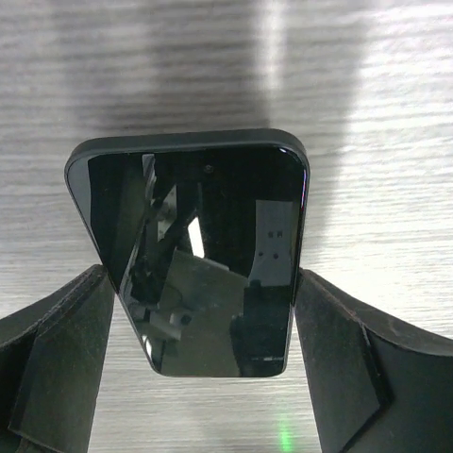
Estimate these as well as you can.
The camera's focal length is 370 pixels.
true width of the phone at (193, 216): 6.7 cm
